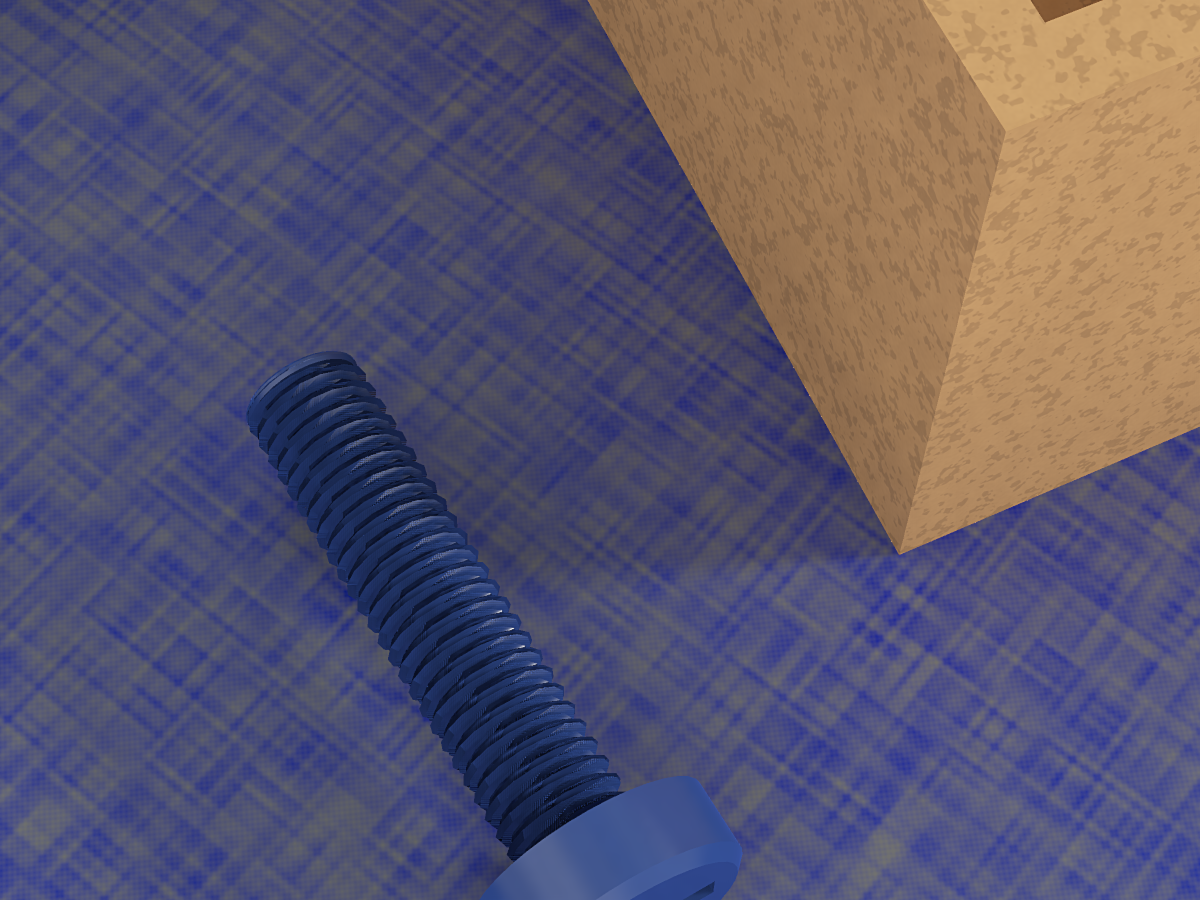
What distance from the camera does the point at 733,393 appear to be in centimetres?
44.2

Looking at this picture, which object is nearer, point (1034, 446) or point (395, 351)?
point (1034, 446)

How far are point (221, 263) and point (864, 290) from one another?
0.384 feet

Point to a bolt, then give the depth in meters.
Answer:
[477, 659], 0.392 meters

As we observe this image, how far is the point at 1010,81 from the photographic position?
12.82 inches

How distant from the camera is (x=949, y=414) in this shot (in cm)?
38.9

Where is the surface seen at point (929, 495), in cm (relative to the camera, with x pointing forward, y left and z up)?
(41.3, -5.0, -0.7)

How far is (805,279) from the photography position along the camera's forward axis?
42.0 centimetres

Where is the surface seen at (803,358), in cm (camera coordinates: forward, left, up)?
(43.7, -3.3, 1.5)

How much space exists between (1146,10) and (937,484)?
101 millimetres

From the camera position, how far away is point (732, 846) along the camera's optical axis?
1.243 feet

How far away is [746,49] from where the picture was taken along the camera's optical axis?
1.324ft

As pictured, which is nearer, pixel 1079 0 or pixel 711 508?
pixel 711 508

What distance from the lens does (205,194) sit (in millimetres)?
459

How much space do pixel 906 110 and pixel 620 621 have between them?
10.8cm

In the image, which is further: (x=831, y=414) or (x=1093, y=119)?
(x=831, y=414)

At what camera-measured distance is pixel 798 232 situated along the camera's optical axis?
0.414 m

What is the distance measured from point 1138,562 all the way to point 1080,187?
102 mm
